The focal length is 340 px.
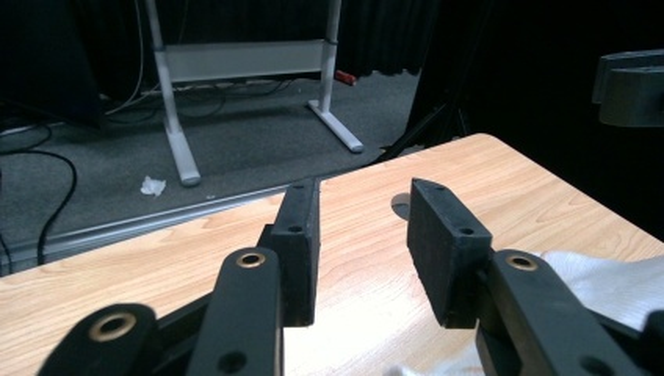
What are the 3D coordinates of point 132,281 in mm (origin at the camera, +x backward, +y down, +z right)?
(-288, 79, -171)

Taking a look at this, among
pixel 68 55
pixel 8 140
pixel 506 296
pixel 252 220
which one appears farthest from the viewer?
pixel 8 140

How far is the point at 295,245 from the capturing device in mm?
76

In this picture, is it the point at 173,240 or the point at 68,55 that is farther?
the point at 68,55

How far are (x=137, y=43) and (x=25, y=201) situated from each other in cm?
81.9

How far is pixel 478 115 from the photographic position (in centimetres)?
136.0

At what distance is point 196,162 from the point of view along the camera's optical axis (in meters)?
1.393

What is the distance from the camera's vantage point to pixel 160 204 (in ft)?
3.900

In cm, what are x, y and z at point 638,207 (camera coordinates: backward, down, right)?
(-87.1, 4.9, 78.9)

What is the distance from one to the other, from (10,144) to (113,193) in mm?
542

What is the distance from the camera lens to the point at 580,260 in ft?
1.184

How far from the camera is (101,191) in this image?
3.944ft

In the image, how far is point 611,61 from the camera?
165 millimetres

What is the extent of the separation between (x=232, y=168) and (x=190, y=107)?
0.559 metres

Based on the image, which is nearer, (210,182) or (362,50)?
(210,182)

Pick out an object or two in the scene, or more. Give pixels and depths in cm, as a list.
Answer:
- cloth (605, 278): 33.5 cm

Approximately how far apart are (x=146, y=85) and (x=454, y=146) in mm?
1620

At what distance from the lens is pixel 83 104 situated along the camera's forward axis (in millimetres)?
1209
